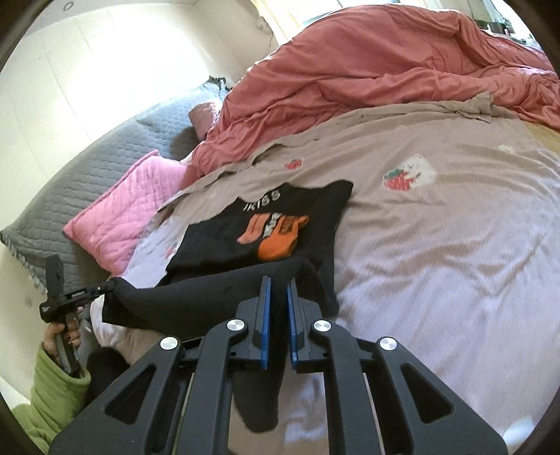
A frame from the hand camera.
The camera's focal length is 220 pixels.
Range to the point at column 197, row 264?
around 0.369 meters
Range to the point at column 432, row 228?
around 0.201 meters
Range to the point at column 450, row 302?
around 0.135 meters
Range to the point at column 328, row 272?
around 0.227 meters
Range to the point at column 371, row 275?
around 0.204 meters
